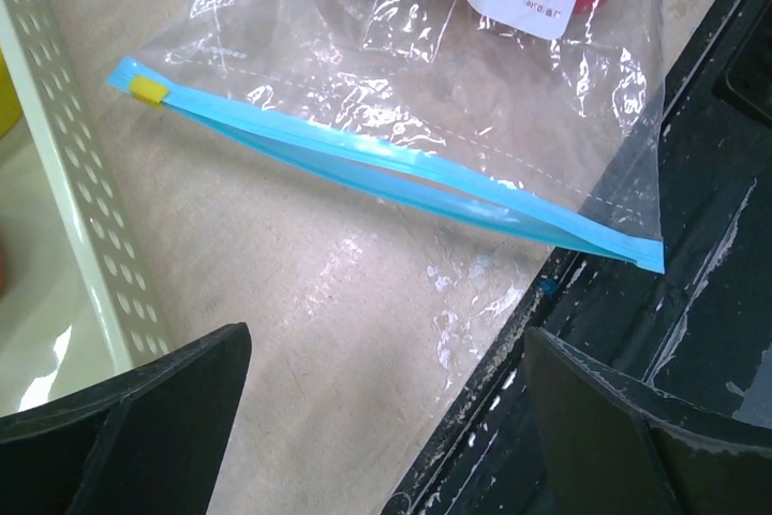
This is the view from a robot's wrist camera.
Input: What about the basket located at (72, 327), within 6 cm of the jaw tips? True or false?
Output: false
